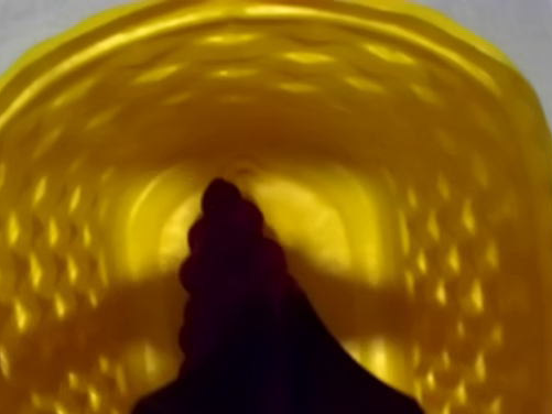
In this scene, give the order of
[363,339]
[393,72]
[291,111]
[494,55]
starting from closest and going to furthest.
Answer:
[494,55], [393,72], [291,111], [363,339]

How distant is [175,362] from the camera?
0.193m

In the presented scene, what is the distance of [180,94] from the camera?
155mm

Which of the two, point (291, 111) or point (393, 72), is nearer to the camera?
point (393, 72)

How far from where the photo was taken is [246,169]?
0.661 ft

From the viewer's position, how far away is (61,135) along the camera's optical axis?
0.441 ft

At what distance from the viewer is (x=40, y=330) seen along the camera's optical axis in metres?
0.134

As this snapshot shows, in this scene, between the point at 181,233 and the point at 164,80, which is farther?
the point at 181,233

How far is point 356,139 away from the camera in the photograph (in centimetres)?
18.5

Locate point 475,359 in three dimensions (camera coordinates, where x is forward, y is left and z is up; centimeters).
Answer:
(14.1, -7.4, -5.7)

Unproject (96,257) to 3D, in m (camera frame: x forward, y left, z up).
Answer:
(0.178, 0.080, -0.022)

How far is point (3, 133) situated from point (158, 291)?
0.359 feet

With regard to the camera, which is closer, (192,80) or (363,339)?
(192,80)

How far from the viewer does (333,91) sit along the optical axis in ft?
0.526

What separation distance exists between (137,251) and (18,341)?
0.268ft

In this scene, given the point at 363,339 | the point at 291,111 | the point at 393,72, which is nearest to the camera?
the point at 393,72

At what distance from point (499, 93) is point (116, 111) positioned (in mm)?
129

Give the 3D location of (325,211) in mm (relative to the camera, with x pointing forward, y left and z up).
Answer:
(203, -24, -2)

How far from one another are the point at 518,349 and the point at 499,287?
0.074 feet

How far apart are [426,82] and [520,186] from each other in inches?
1.84

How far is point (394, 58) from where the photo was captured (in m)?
0.129

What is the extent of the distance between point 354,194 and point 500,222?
86 mm

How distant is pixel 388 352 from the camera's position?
0.196m
